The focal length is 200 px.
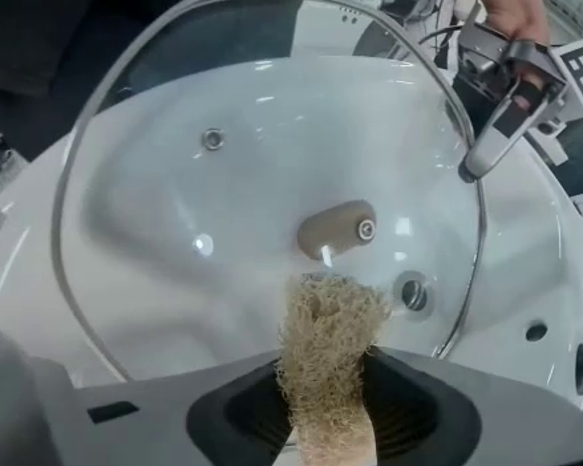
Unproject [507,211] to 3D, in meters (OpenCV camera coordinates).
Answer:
(0.312, -0.040, 0.193)

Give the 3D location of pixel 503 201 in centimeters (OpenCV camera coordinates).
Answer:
(30.6, -5.6, 19.6)

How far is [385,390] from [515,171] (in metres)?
0.34

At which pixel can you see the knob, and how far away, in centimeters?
(336,229), 14.5 centimeters

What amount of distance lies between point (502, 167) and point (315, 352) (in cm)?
34.7

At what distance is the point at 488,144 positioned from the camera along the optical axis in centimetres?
11.7

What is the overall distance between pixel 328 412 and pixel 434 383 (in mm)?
56

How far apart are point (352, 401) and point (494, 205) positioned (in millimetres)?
327

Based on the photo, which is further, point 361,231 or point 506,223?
point 506,223

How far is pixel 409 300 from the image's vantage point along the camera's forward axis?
0.19 meters

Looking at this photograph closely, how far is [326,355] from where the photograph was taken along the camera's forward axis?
0.08 metres

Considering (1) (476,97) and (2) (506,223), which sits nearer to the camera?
(1) (476,97)

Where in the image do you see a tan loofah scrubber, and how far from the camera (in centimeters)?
(328, 351), 7.7 centimeters

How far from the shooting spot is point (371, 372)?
0.07m

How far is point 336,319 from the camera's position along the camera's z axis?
0.08 meters

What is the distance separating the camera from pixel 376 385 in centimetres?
7.0

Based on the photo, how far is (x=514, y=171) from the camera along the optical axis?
0.586 ft

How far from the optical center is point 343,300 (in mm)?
83
